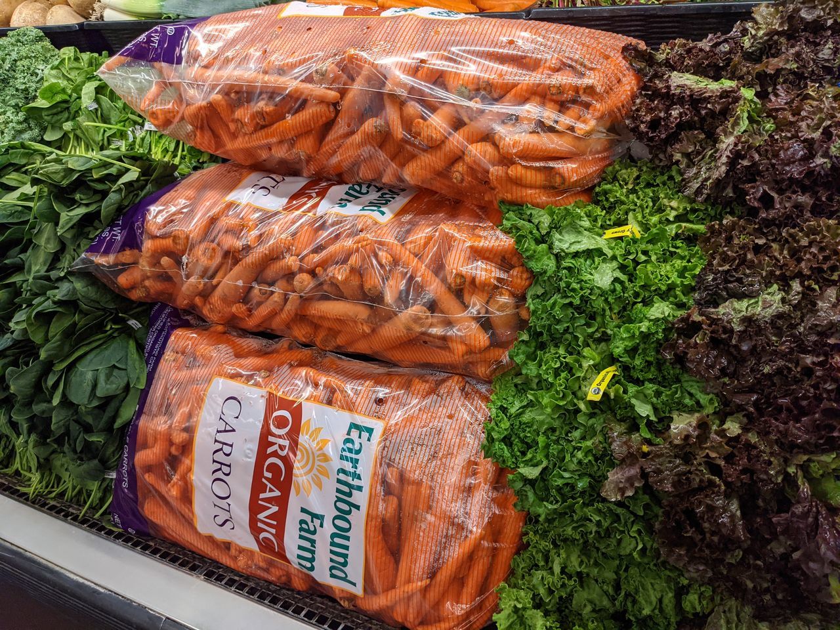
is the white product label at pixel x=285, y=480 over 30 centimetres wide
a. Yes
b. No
b
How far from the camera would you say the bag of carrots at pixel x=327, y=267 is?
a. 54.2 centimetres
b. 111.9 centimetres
b
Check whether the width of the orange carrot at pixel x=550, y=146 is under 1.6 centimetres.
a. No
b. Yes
a
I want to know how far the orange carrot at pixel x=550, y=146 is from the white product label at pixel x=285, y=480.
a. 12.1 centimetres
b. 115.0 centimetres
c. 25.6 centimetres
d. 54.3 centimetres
d
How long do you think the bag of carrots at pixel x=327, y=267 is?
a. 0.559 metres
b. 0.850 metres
a
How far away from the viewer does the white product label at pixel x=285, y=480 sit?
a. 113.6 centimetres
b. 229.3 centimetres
a
